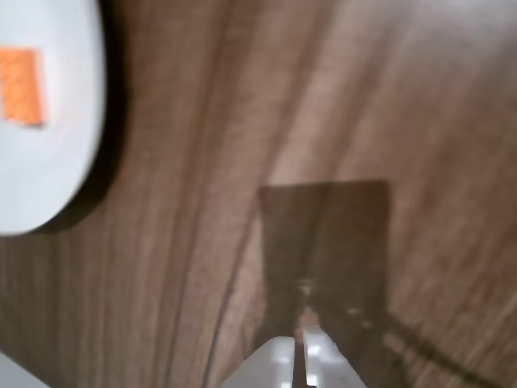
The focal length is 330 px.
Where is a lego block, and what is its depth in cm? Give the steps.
Pixel: (19, 84)
Edge pixels: (15, 46), (20, 122)
Span in the image = √((20 − 15)² + (122 − 46)²) = 76 px
Real span ≈ 3.6 cm
Distance from the camera = focal length × real span / span in the image = 330 × 3.6 / 76 = 15.6 cm
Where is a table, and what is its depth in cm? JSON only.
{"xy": [460, 107], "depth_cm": 11.7}
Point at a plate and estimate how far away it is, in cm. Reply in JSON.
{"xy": [69, 155], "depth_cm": 16.4}
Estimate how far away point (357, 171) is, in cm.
13.6
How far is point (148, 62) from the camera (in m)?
0.159
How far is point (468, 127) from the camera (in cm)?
11.7
